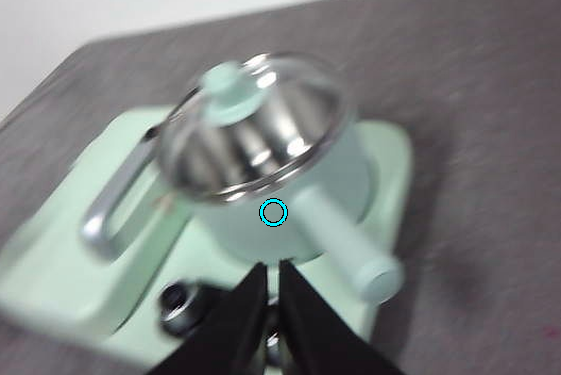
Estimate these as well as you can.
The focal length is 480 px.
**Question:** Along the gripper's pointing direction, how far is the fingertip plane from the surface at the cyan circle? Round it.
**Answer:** 0.18 m.

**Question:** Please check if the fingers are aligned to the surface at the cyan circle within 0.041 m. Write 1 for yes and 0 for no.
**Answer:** 0

